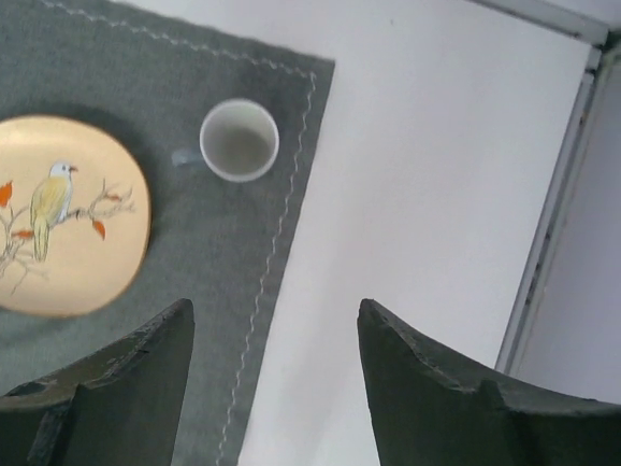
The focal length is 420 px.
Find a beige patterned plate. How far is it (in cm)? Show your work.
Location: (46, 203)
Edge pixels: (26, 312), (66, 120)
Span in pixels = √((66 - 26)² + (312 - 120)²) = 196 px
Real span ≈ 19.7 cm
Distance from the camera = focal length × real span / span in pixels = 420 × 19.7 / 196 = 42.2 cm
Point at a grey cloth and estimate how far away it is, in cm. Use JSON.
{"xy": [138, 74], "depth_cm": 43.8}
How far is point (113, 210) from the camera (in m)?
0.43
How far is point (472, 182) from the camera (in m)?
0.47
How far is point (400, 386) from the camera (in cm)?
9.9
